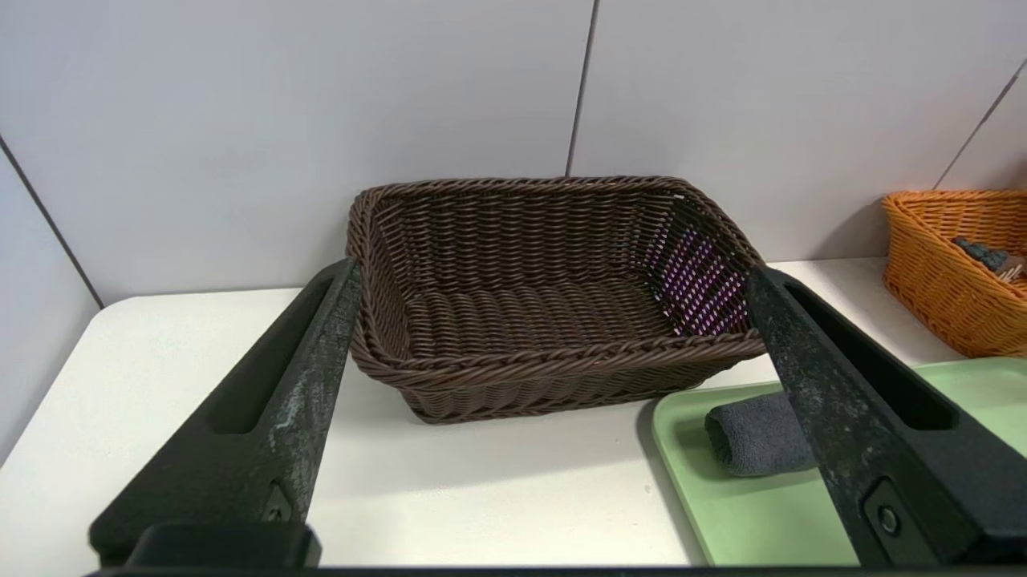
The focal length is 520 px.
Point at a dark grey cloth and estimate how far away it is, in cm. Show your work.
Position in the image: (761, 447)
Opposite edges: (748, 399), (768, 474)
Apparent span = sqrt((768 - 748)^2 + (474 - 399)^2) = 78 px
True span: about 4.9 cm
Depth = focal length * true span / apparent span = 520 * 4.9 / 78 = 32.7 cm
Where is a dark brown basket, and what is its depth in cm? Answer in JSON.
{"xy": [554, 285], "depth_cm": 48.3}
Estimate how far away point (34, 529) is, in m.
0.30
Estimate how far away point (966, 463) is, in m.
0.07
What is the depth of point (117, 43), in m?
0.32
